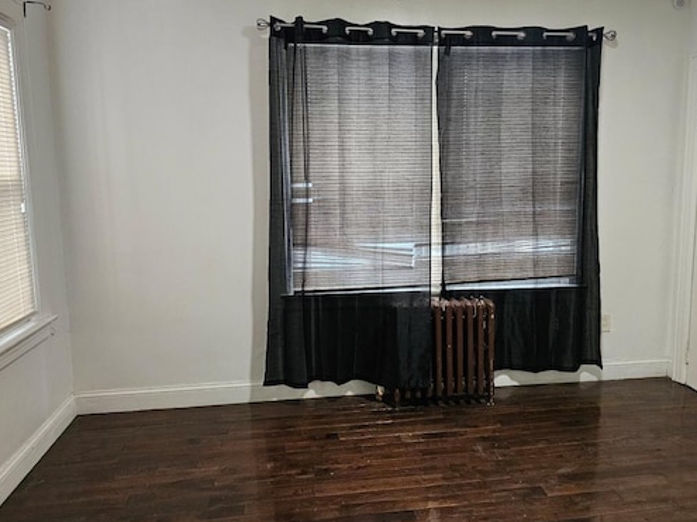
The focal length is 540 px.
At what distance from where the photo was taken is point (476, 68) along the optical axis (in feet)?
10.4

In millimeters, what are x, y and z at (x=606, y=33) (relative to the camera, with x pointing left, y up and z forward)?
(-1641, 1452, 3331)

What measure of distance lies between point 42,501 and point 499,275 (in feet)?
8.68

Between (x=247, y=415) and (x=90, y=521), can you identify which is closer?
(x=90, y=521)

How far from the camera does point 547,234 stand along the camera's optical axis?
3.38m

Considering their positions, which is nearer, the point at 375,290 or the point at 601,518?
the point at 601,518

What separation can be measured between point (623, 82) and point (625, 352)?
1824mm

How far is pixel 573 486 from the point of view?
2464mm

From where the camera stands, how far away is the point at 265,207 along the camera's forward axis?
3.31 m

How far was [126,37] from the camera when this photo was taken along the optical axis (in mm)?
3100

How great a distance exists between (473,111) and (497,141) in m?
0.23

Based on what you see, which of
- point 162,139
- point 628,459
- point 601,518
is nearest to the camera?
point 601,518

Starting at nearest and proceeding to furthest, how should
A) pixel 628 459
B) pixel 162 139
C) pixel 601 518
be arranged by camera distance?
pixel 601 518 < pixel 628 459 < pixel 162 139

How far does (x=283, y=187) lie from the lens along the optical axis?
3.18 meters

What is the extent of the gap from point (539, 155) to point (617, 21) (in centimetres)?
104

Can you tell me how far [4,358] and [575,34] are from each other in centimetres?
350

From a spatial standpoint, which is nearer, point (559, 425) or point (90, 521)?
point (90, 521)

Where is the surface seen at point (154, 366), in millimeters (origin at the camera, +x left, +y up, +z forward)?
(1179, -642, 3410)

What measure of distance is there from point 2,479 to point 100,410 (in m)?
0.88

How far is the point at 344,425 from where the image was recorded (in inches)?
124

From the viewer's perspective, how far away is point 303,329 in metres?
3.31

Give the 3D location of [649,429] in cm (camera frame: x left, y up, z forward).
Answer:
(-168, -94, 297)

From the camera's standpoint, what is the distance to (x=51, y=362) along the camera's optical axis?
3.08m
